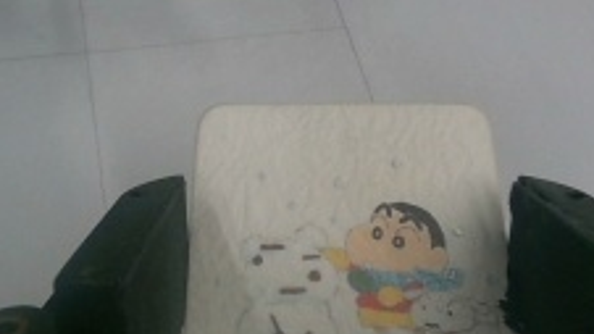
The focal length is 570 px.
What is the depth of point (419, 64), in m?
0.21
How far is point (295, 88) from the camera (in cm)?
19.5
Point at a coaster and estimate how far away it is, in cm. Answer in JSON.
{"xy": [348, 282], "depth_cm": 8.6}
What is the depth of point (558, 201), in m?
0.08
